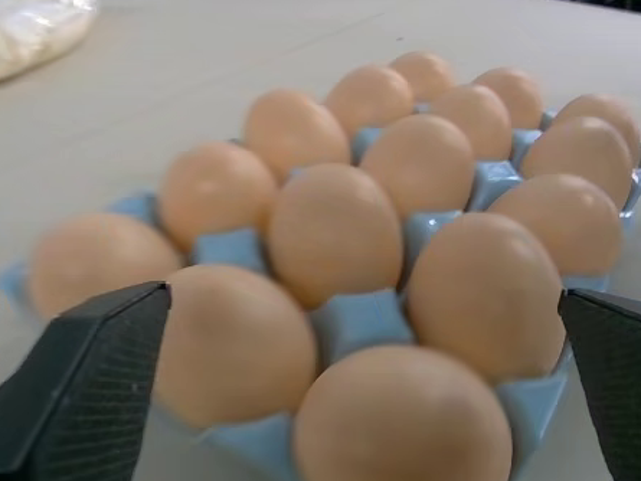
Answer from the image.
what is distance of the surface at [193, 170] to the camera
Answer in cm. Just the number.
17.5
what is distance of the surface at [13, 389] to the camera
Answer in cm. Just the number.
6.3
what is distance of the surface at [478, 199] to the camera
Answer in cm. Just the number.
20.2
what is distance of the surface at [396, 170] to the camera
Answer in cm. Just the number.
19.8
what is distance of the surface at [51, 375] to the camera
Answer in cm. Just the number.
6.5
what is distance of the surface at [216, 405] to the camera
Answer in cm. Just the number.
12.3
